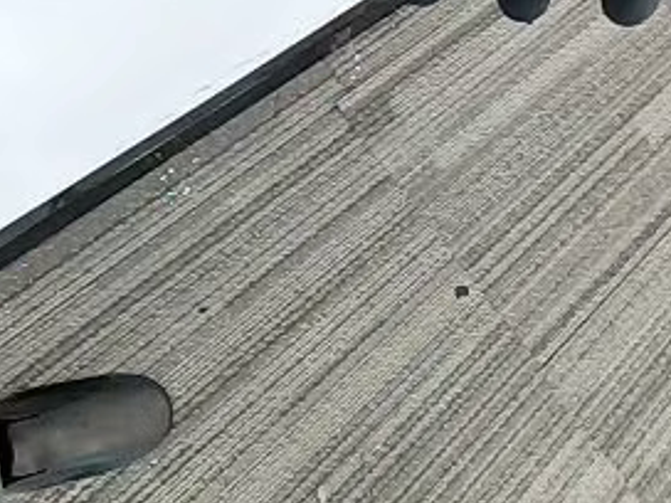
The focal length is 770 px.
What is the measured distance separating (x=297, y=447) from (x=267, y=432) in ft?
0.085

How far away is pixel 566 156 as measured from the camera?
0.728 metres

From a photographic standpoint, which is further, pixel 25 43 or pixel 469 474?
pixel 469 474

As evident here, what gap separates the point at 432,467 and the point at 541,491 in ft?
0.351

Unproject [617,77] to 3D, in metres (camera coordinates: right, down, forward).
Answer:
(0.295, -0.182, 0.761)

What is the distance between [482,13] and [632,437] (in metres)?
0.432

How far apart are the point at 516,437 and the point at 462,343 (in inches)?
3.78

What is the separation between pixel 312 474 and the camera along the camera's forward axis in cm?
62.3

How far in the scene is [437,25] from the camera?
70.7cm

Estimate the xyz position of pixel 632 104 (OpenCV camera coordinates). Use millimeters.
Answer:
(311, -154, 762)

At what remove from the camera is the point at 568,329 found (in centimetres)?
70.3

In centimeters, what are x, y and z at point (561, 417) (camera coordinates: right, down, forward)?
(20.6, 15.1, 68.8)

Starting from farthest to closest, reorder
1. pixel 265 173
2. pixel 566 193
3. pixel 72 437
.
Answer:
pixel 566 193 > pixel 265 173 > pixel 72 437

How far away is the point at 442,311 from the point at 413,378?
0.062 metres

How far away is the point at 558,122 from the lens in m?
0.730

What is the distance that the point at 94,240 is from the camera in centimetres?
60.5

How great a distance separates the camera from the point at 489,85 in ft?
2.339

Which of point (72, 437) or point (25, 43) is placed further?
point (72, 437)

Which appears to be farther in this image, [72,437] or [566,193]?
[566,193]

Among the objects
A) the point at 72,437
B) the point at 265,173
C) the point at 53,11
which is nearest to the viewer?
the point at 53,11

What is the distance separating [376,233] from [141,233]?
18.3 centimetres

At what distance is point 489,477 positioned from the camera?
662 millimetres

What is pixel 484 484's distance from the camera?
0.660 m
